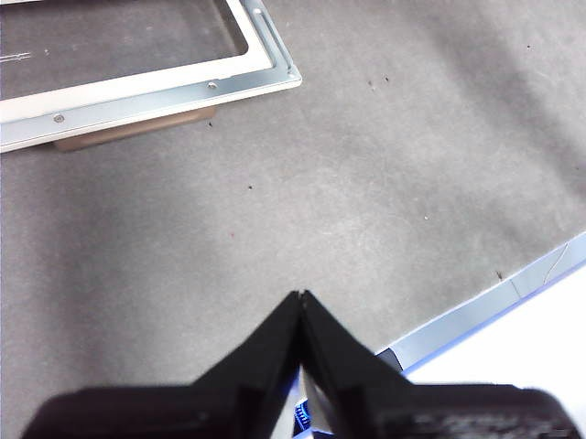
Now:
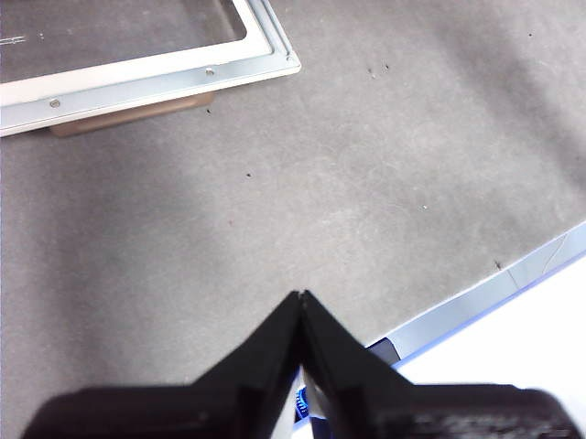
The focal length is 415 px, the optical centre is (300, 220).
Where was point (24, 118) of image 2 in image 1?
[28, 133]
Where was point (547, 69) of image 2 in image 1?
[545, 80]
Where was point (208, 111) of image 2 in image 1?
[210, 124]
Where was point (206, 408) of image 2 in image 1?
on the gripper
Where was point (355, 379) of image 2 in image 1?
on the gripper
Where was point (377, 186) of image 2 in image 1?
[378, 197]
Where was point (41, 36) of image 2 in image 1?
[47, 52]
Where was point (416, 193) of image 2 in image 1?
[416, 204]
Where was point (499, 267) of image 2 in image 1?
[500, 277]
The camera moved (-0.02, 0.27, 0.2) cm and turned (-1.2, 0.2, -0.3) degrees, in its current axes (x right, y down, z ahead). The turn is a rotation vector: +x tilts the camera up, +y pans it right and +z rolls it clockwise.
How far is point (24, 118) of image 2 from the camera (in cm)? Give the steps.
Same point in image 1: (28, 133)
Lens distortion: small
Without the rotation = (28, 133) rotated by (1.2, -0.2, 0.3) degrees = (25, 122)
Shift in y = 122 − 118 = 4 px, too small to triangulate
Depth ≈ 29.5 cm
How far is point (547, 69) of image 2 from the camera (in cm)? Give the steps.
Same point in image 1: (545, 80)
Lens distortion: small
Without the rotation = (545, 80) rotated by (1.2, -0.2, 0.3) degrees = (546, 72)
Shift in y = 72 − 69 = 3 px, too small to triangulate
Depth ≈ 54.6 cm
